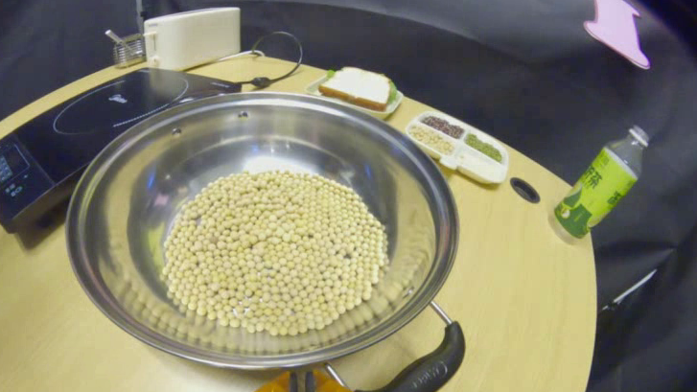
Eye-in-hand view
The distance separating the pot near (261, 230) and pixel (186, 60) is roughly 531 mm.
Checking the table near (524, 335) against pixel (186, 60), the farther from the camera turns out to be pixel (186, 60).
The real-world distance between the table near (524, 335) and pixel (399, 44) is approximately 671 mm.
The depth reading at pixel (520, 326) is 230 mm.
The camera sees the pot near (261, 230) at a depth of 236 mm.
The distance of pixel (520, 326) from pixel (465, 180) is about 225 mm.
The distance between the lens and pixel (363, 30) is 639 mm.
